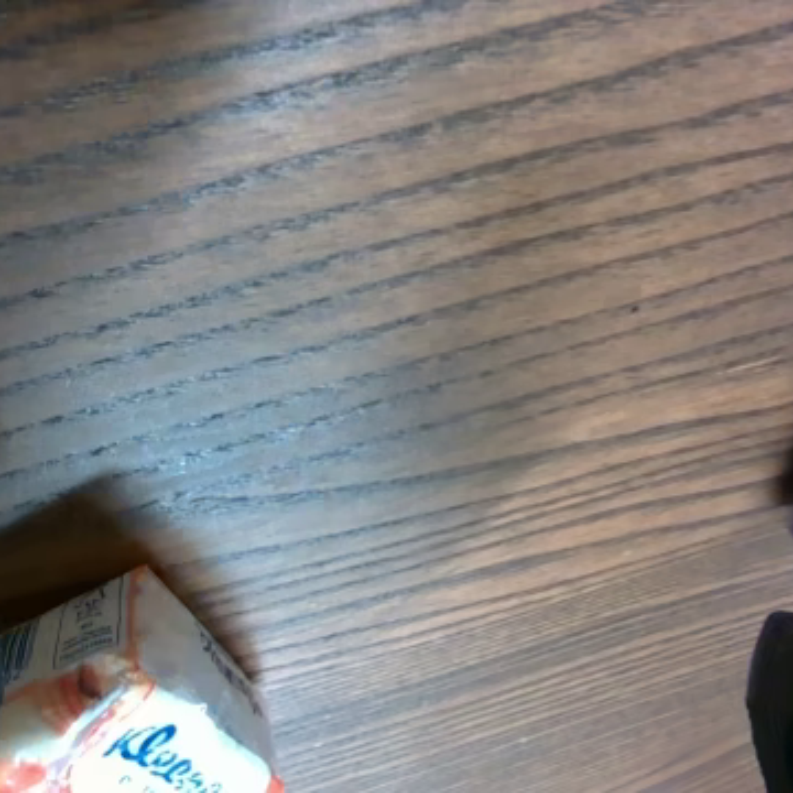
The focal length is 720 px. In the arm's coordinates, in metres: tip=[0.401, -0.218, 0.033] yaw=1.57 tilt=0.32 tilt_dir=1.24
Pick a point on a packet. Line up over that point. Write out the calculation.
Packet: pixel (131, 717)
Where the gripper would land: (290, 475)
Error right in the picture ≈ -0.031 m
Error up in the picture ≈ -0.020 m
Picture right, in the arm's axes = (cos(yaw), sin(yaw)) = (cos(1.57), sin(1.57)) = (0.001, 1.000)
Picture up, in the arm's axes = (-sin(yaw), cos(yaw)) = (-1.000, 0.001)
Move = error right · picture right + error up · picture up = -0.031 · (0.001, 1.000) + (-0.020) · (-1.000, 0.001) = (0.020, -0.031) m
Goal = tip + move = (0.401, -0.218) + (0.020, -0.031) = (0.421, -0.249) m
Length of the move = √(0.020² + (-0.031)²) = 0.037 m
Lined up before moving (within 0.02 m)? 0.037 ≥ 0.02, so no
